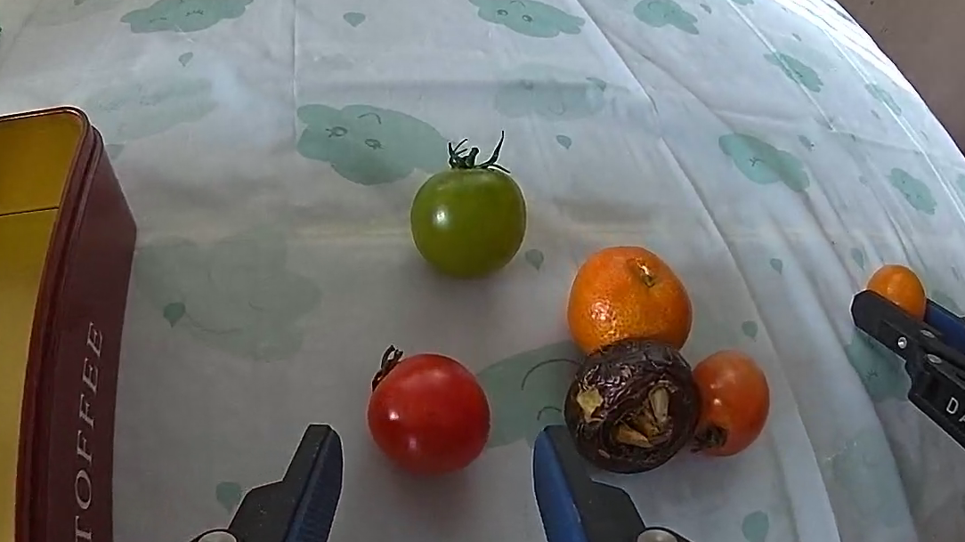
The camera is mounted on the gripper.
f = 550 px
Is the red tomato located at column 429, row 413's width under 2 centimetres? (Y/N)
N.
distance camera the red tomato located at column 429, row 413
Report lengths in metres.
0.131 metres.
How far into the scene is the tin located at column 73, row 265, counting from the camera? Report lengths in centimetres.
11.6 centimetres.
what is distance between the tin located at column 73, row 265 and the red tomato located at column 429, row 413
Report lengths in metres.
0.098 metres.
